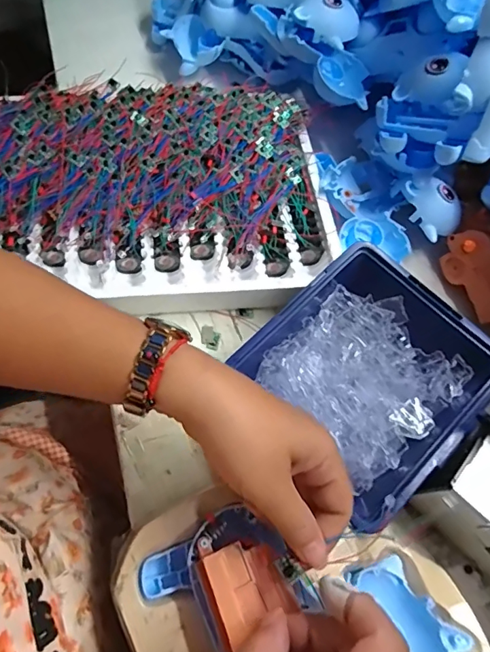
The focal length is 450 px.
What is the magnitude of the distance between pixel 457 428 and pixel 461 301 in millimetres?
160

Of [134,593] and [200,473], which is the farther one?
[200,473]

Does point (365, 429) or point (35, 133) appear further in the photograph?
point (35, 133)

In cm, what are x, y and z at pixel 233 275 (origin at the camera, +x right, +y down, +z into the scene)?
(-1.1, -4.6, 40.0)

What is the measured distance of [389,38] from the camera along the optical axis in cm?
45.7

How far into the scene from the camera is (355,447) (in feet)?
1.154

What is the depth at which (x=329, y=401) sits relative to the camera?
371 millimetres

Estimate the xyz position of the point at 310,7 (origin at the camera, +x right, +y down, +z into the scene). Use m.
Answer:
(0.066, -0.322, 0.425)

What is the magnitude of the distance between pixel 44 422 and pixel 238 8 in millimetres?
513

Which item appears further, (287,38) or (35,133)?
(287,38)

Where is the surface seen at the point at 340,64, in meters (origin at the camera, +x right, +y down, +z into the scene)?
(0.104, -0.286, 0.470)

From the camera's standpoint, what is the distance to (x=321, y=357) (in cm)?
37.9

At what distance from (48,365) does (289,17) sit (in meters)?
0.413

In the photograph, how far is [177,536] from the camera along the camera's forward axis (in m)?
0.304

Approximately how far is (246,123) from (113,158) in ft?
0.443

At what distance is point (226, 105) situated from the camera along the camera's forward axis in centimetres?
43.7

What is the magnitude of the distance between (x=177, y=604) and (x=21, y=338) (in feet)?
0.610

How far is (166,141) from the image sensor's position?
0.413 metres

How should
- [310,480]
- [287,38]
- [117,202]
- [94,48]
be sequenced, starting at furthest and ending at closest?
1. [94,48]
2. [287,38]
3. [117,202]
4. [310,480]

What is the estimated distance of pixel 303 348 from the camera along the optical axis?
1.238ft

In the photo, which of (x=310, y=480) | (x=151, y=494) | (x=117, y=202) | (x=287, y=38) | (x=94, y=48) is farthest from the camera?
(x=94, y=48)

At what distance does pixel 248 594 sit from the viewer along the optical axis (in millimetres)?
283

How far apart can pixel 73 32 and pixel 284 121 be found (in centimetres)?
37.5
